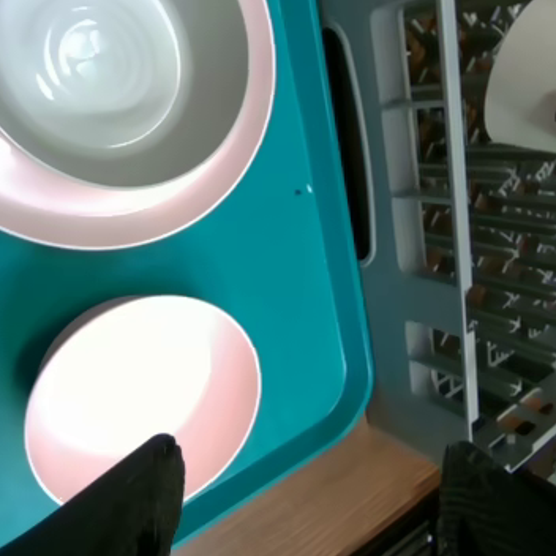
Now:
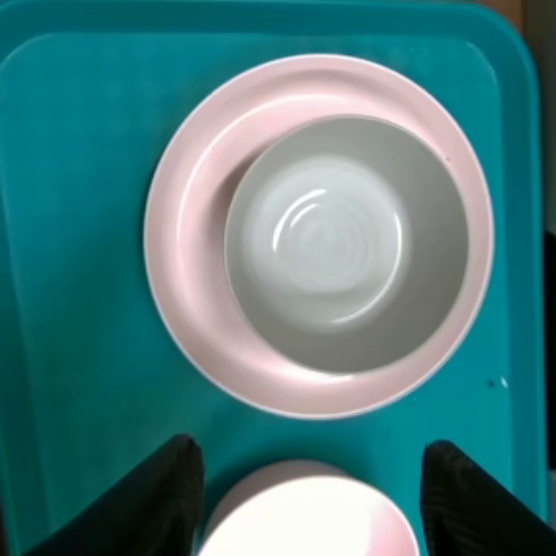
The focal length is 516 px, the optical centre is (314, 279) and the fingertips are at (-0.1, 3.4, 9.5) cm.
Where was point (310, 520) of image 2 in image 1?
[145, 347]
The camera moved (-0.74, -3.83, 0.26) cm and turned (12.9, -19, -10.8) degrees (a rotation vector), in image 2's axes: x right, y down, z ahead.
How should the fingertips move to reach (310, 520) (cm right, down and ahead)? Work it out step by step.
Same point in image 1: (145, 347)
Lens distortion: small
With the camera's turn undone = (145, 347) rotated by (-12.9, 19, 10.8) degrees = (297, 446)
Shift in y = 446 - 520 = -74 px
Pixels from centre = 446 - 279 = 167 px
Depth = (focal length × move down - pixels from centre × move ahead) / shift = (516 × (-3.83) - 167 × 0.26) / (-74) = (-1976.28 - 43.42) / (-74) = -2019.7 / (-74) = 27.3 cm
Right of the camera = (x - centre x) × depth / focal length = (310 - 314) × 27.3 / 516 = -0.2 cm
Down from the camera = (y - centre y) × depth / focal length = (520 - 279) × 27.3 / 516 = 12.8 cm
From the fingertips = (right, down, depth) - fingertips = (-0.2, 12.8, 27.3) - (-0.1, 3.4, 9.5) = (-0.1, 9.4, 17.8) cm
Would the fingertips close on that exact spot? no
